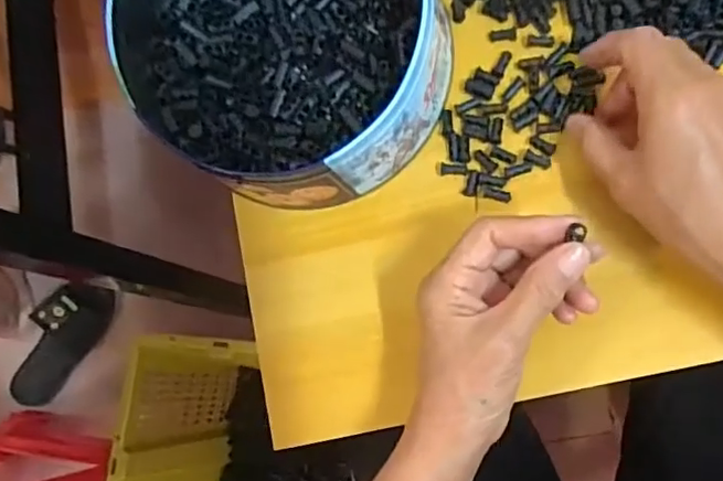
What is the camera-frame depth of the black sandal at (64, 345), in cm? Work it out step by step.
Edge pixels: (108, 283), (13, 401)
Physical size across the view ≈ 24.2 cm
Size in pixels = √((108 − 13)² + (401 − 283)²) = 151 px
Focal length ≈ 620 px
Depth = focal length × physical size ÷ size in pixels = 620 × 24.2 ÷ 151 = 99.4 cm
